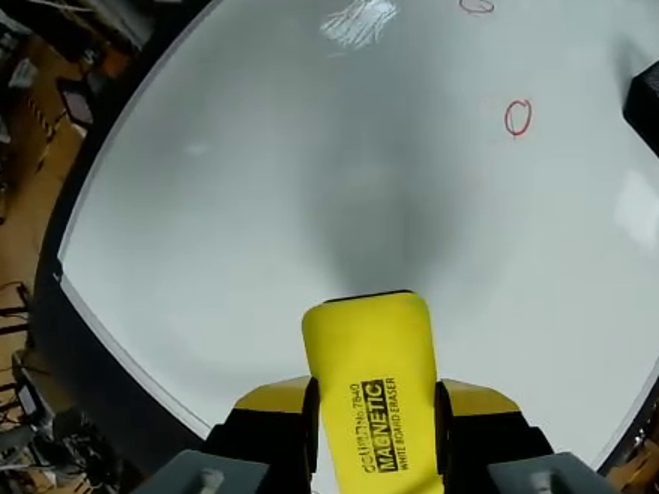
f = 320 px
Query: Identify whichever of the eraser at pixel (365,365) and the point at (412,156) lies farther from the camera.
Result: The point at (412,156).
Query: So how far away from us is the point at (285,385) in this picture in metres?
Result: 0.098 meters.
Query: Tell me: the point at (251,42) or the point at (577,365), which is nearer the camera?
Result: The point at (577,365).
